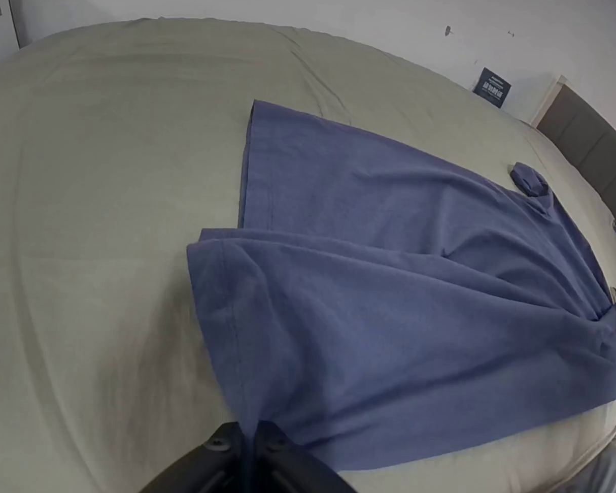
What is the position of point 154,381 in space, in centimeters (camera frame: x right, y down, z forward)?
(-8.3, 7.3, 12.9)

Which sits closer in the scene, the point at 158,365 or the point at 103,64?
the point at 158,365

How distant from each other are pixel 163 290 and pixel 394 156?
0.842ft

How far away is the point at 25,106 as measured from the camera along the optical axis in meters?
0.243

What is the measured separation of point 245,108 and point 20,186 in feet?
0.803

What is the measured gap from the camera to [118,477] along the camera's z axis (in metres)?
0.095

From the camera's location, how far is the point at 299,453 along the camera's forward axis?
7.2 centimetres

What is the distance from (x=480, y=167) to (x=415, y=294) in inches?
12.84

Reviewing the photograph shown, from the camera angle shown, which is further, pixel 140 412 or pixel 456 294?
pixel 456 294

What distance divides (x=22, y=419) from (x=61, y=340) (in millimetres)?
58

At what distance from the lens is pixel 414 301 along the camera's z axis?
0.191m

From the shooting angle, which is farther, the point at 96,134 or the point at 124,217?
the point at 96,134

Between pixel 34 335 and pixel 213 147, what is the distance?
208 mm

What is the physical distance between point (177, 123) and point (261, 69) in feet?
0.688

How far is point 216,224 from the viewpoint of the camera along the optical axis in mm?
194

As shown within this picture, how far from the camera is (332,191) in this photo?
0.232m

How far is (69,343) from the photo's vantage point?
4.68 inches

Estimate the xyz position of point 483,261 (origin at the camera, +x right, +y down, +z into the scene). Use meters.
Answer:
(0.176, 0.007, 0.259)

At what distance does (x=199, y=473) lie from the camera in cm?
5.6

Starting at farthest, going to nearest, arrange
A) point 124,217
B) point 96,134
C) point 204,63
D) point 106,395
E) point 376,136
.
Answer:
point 204,63
point 376,136
point 96,134
point 124,217
point 106,395

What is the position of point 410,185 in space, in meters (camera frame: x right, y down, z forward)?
(0.101, -0.061, 0.272)

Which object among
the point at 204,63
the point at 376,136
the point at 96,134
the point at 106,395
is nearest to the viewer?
the point at 106,395

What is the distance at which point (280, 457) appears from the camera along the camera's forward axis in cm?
6.8
